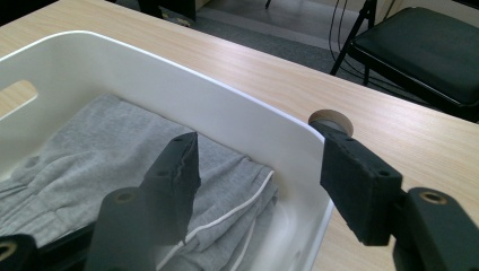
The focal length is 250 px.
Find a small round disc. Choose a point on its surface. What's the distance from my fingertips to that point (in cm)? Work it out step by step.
Where the fingertips would meet: at (258, 149), depth ~ 11.2 cm
Small round disc: at (331, 120), depth ~ 29.7 cm
Ahead = object depth - fingertip depth = 29.7 - 11.2 = 18.5 cm
Right of the fingertips ~ 10.3 cm
Down from the fingertips ~ -2.4 cm
Distance = sqrt(ahead**2 + right**2 + down**2) = sqrt(18.5**2 + 10.3**2 + (-2.4)**2) = 21.3 cm
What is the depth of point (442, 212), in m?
0.06
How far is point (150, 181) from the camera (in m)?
0.07
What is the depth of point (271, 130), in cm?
17.9
